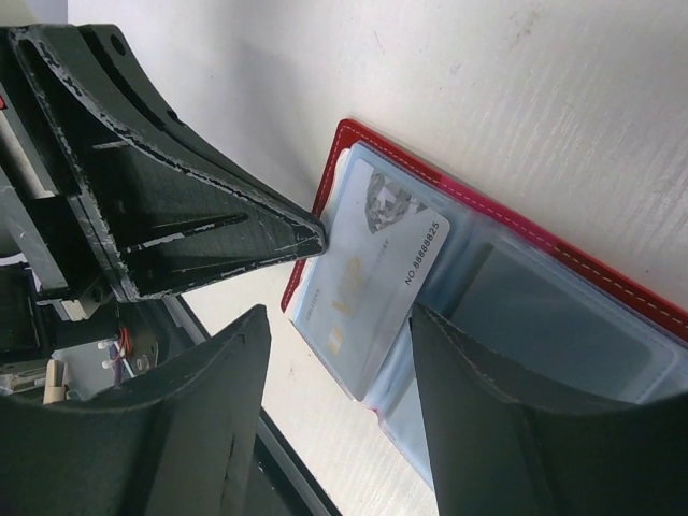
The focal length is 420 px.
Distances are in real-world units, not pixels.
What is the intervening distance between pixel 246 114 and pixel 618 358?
0.208 metres

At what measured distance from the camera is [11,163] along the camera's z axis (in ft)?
0.470

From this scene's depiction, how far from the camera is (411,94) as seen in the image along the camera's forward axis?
0.156 meters

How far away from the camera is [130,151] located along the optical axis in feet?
0.514

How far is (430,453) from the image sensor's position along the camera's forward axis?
0.391ft

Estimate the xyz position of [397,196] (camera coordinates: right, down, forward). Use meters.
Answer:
(0.019, -0.025, 0.157)

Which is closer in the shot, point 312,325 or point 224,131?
point 312,325

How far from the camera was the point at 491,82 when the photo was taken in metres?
0.134

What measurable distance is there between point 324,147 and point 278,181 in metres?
0.039

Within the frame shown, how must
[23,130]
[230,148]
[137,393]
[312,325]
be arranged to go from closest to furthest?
[137,393] → [23,130] → [312,325] → [230,148]

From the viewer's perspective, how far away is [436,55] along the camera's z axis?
0.146 metres

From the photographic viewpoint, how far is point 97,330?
0.390 m

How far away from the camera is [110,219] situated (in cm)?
16.4

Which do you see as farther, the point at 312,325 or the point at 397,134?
the point at 312,325

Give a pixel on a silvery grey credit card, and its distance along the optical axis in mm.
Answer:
[371,285], 169 mm

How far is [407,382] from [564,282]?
0.070m

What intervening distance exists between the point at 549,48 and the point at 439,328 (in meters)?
0.087

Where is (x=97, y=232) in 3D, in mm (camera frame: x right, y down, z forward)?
(-98, -12, 164)
